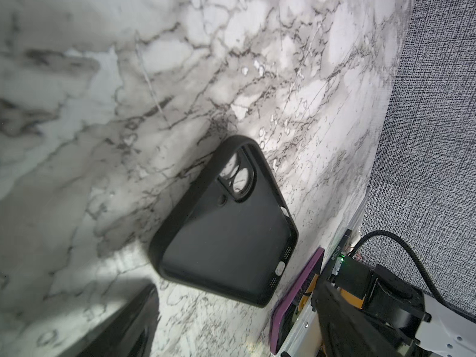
> Please say distance from gripper finger tip until the black phone case @ 224,238. Answer in centimetres. Leave out the unit.
4
